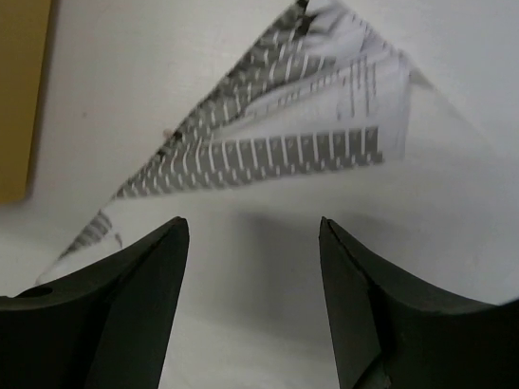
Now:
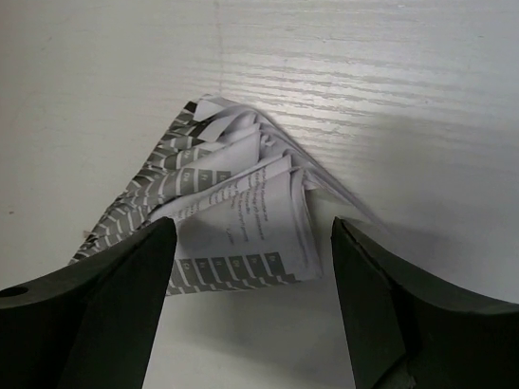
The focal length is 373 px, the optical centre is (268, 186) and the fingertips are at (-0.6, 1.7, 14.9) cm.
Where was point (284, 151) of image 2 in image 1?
[385, 41]
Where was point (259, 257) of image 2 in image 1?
[359, 133]
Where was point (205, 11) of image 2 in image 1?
out of view
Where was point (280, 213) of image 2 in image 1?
[388, 88]
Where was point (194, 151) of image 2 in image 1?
[298, 44]
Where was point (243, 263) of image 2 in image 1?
[344, 139]
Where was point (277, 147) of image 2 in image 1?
[377, 39]
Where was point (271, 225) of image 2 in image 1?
[378, 100]
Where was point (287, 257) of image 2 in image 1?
[383, 132]
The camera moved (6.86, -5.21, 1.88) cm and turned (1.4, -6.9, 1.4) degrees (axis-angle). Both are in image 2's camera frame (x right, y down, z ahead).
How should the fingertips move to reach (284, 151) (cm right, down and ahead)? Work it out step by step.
Same point in image 1: (385, 41)
Lens distortion: small
Without the rotation = (385, 41) rotated by (-1.4, 6.9, -1.4) degrees = (431, 42)
Parallax in x = 431 - 284 = 147 px
Pixels from centre = 431 - 268 = 163 px
Depth = (focal length * move right - pixels from centre * move ahead) / parallax = (373 * 6.86 - 163 * 1.88) / 147 = (2558.78 - 306.44) / 147 = 2252.34 / 147 = 15.3 cm
Right of the camera = (x - centre x) * depth / focal length = (284 - 268) * 15.3 / 373 = 0.7 cm
Down from the camera = (y - centre y) * depth / focal length = (151 - 186) * 15.3 / 373 = -1.4 cm
Offset = (right, down, depth) - fingertips = (0.7, -1.4, 15.3) - (-0.6, 1.7, 14.9) = (1.3, -3.1, 0.4) cm
Between the fingers? no
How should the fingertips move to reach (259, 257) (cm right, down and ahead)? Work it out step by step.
Same point in image 1: (359, 133)
Lens distortion: small
Without the rotation = (359, 133) rotated by (-1.4, 6.9, -1.4) degrees = (407, 138)
Parallax in x = 407 - 259 = 148 px
Pixels from centre = 407 - 268 = 139 px
Depth = (focal length * move right - pixels from centre * move ahead) / parallax = (373 * 6.86 - 139 * 1.88) / 148 = (2558.78 - 261.32) / 148 = 2297.46 / 148 = 15.5 cm
Right of the camera = (x - centre x) * depth / focal length = (259 - 268) * 15.5 / 373 = -0.4 cm
Down from the camera = (y - centre y) * depth / focal length = (257 - 186) * 15.5 / 373 = 3.0 cm
Offset = (right, down, depth) - fingertips = (-0.4, 3.0, 15.5) - (-0.6, 1.7, 14.9) = (0.2, 1.3, 0.6) cm
Between the fingers? maybe
